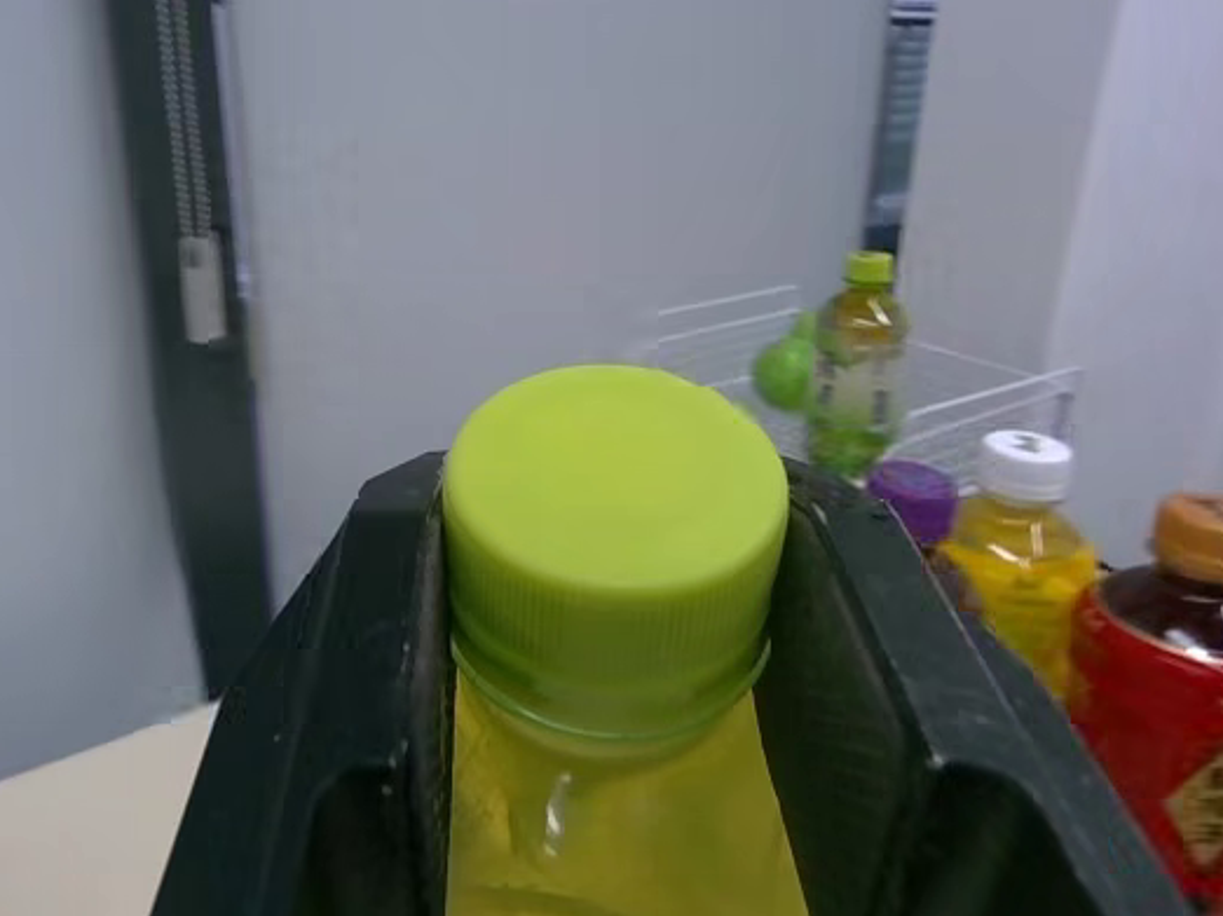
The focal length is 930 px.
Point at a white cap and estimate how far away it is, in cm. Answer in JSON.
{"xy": [1020, 467], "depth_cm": 33.9}
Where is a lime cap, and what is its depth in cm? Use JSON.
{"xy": [615, 497], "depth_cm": 7.9}
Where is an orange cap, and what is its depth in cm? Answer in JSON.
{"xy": [1203, 532], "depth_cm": 29.1}
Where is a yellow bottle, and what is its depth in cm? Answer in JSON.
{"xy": [1020, 551], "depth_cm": 34.3}
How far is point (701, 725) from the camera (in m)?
0.079
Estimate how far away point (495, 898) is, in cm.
9.2
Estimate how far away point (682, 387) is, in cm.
9.3
